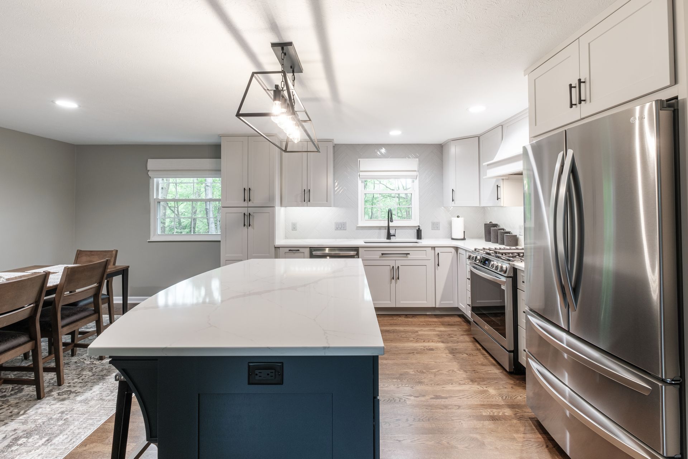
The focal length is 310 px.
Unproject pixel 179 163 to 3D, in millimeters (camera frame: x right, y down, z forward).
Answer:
(-2377, -957, 4520)

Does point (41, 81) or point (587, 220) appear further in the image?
point (41, 81)

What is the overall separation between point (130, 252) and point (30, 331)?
8.85 feet

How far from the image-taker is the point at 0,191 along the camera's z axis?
12.0ft

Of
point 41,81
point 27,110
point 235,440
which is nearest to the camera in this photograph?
point 235,440

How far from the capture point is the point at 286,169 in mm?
4238

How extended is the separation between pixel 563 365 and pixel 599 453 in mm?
369

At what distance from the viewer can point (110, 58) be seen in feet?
6.79

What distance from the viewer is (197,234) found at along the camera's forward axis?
184 inches

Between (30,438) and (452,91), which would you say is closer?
(30,438)

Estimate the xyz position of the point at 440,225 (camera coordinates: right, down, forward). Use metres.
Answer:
(1.41, -0.06, 4.59)

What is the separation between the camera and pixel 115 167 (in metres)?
4.57

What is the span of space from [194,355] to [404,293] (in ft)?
10.8

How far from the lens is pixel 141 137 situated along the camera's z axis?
418 cm

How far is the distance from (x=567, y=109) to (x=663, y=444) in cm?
157

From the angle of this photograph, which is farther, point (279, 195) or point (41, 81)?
point (279, 195)

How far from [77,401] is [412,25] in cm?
318

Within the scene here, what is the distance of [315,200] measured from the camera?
168 inches

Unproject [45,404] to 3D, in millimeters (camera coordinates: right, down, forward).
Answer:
(-1981, 1162, 2074)

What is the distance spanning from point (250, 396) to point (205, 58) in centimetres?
207

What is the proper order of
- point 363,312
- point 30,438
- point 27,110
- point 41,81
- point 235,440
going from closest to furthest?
point 235,440, point 363,312, point 30,438, point 41,81, point 27,110

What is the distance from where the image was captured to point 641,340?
1.20 metres

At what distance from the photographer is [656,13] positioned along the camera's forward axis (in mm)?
1231
